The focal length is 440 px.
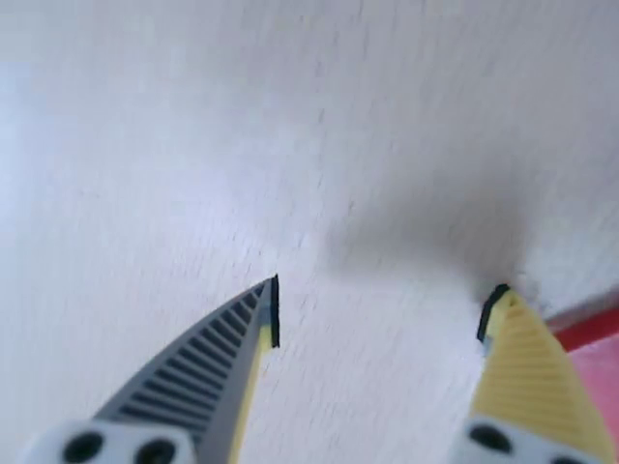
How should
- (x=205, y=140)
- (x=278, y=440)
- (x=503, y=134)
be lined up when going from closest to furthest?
(x=503, y=134)
(x=205, y=140)
(x=278, y=440)

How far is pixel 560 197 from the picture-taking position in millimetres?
108

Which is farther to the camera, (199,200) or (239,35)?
(199,200)

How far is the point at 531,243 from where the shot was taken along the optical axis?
11.3 centimetres

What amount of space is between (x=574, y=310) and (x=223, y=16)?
0.391ft

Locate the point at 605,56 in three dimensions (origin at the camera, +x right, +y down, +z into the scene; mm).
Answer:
(66, -37, 95)

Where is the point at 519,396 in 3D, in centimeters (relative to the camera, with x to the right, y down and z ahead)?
(4.3, 3.3, 8.7)

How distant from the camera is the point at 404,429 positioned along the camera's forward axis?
14.8 centimetres

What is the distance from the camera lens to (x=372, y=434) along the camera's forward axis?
0.152 meters

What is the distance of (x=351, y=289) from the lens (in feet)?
0.435

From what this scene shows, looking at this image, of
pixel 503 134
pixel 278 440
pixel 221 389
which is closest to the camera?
pixel 221 389

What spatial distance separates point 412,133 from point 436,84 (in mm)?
13

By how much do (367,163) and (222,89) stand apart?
0.145 ft

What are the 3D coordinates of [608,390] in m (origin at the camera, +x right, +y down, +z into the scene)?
(0.081, 0.043, 0.115)

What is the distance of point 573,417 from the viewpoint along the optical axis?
8.0 centimetres

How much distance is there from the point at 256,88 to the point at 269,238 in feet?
0.143

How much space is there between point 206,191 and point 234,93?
0.102 ft

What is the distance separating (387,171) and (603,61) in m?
0.052

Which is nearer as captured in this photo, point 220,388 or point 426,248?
point 220,388

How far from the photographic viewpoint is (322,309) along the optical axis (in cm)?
13.8

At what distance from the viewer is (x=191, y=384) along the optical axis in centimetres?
8.4

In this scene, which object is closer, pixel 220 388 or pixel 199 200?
pixel 220 388

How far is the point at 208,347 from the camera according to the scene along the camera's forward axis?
0.307ft
